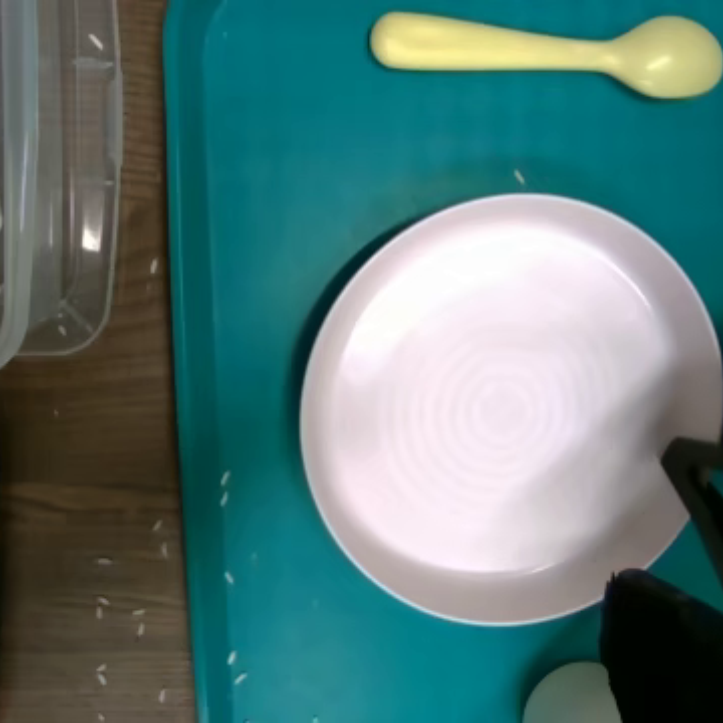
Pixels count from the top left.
Prompt: What planar nudge makes the fingers point straight at the spoon @ x=663, y=59? Give it in millimeters. Return JSON. Positive means right and up.
Response: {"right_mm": 159, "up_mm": 67}

Prompt: In gripper-forward terms, how far away is the spoon @ x=663, y=59 from the tips? Give it in millimeters. Return JSON.
Response: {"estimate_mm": 236}

